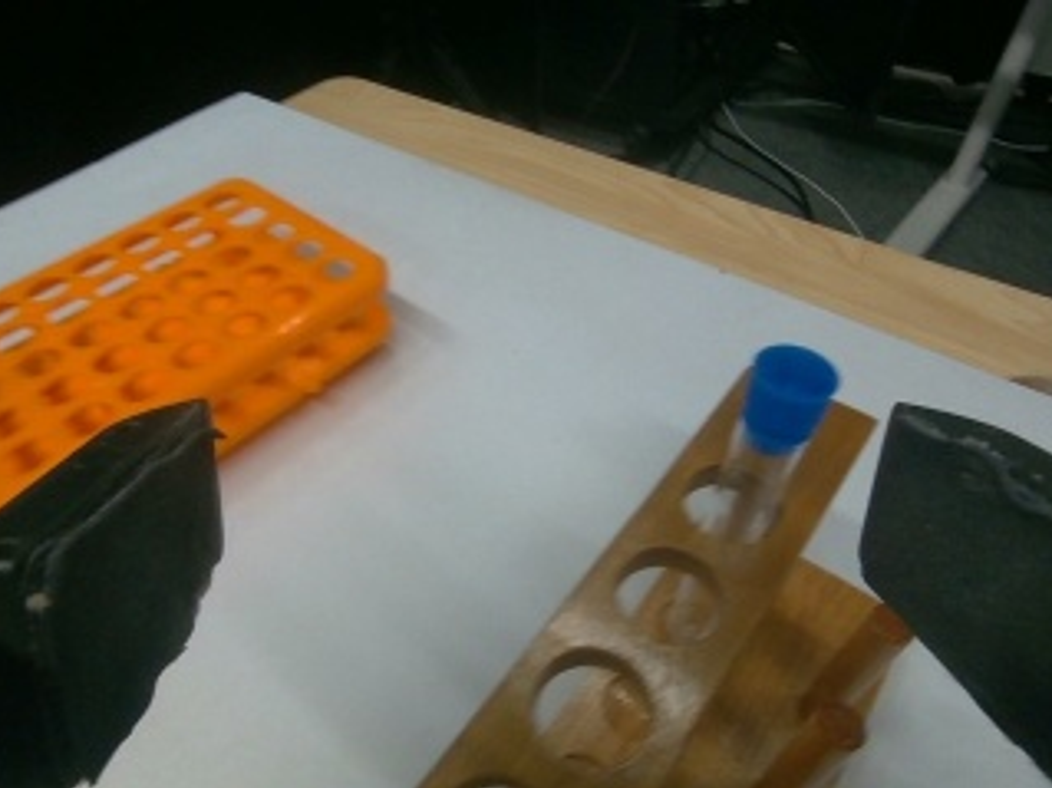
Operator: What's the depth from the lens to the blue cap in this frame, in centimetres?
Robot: 14.1cm
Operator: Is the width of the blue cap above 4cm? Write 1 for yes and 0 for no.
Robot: 0
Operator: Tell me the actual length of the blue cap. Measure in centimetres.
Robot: 2.2cm
